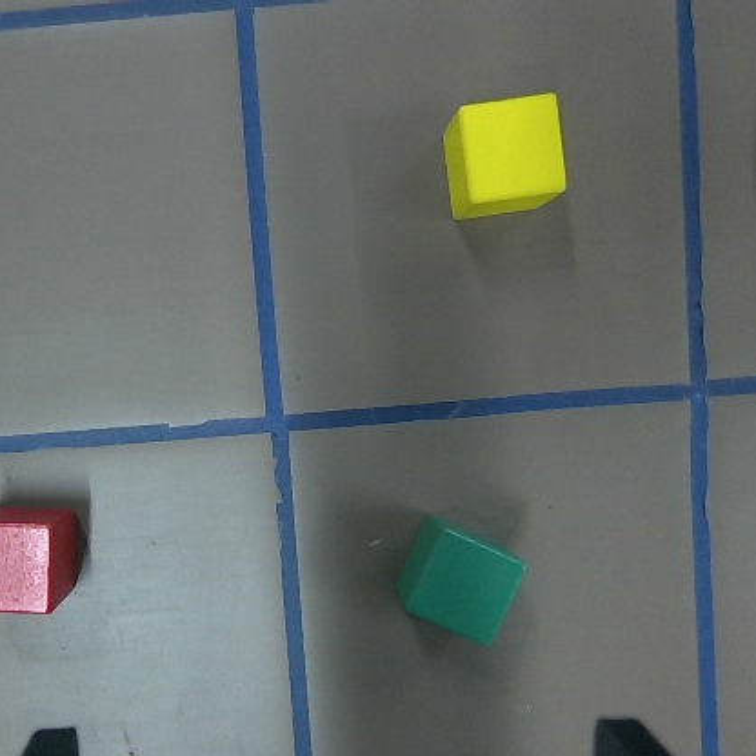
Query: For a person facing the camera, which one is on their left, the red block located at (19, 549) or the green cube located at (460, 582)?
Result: The green cube.
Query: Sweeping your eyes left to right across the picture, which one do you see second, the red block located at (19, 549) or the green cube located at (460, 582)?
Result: The green cube.
